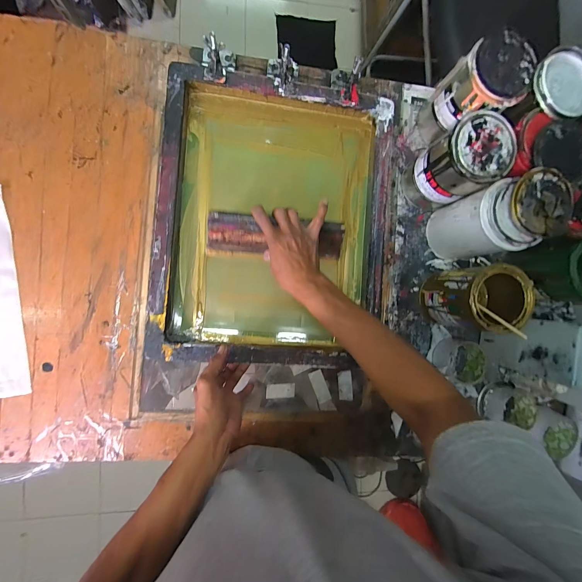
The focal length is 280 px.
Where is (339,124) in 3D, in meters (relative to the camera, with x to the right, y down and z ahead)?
(0.095, -0.325, 0.544)

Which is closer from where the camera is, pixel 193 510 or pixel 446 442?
pixel 446 442

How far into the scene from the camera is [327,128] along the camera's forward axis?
54.0 cm

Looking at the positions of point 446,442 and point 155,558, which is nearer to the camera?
point 446,442

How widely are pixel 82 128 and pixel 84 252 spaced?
0.722 feet

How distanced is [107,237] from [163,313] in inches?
6.93

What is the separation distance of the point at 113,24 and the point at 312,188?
1.57 m

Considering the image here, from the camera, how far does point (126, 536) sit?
0.31 m

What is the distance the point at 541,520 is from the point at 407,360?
171 millimetres

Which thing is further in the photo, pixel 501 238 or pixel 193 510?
pixel 501 238

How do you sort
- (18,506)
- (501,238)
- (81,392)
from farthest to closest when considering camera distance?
1. (18,506)
2. (81,392)
3. (501,238)

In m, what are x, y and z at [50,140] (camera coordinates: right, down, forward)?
(-0.418, -0.261, 0.484)

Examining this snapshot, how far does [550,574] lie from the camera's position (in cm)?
16.6

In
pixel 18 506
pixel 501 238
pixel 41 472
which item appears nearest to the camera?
pixel 501 238

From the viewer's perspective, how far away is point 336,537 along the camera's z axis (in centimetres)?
23.2

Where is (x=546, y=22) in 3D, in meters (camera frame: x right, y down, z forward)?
(0.623, -0.656, 0.679)

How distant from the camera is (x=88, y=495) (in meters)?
1.36

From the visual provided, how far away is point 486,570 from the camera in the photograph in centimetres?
19.0

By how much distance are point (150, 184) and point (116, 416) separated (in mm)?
420

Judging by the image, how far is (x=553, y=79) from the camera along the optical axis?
435 millimetres

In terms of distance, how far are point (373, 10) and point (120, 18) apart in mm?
1147

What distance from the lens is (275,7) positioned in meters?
1.39

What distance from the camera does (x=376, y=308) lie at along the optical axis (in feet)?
1.69
